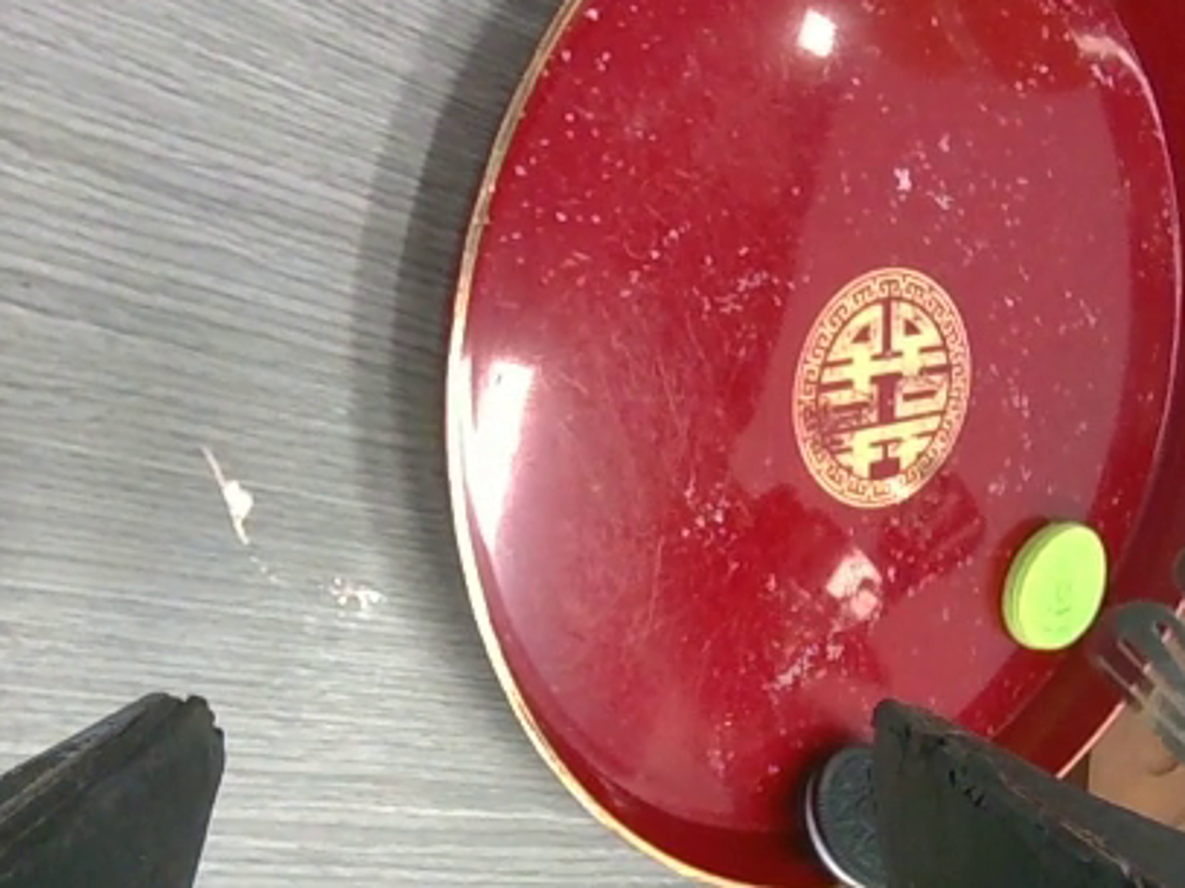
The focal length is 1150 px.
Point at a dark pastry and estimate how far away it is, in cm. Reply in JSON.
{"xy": [842, 813], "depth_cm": 34.2}
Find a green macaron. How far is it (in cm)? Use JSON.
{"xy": [1055, 586], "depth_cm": 38.6}
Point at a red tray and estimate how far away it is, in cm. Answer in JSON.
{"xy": [732, 237], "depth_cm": 29.8}
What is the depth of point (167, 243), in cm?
23.7
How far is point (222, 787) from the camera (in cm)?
27.2
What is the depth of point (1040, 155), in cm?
34.6
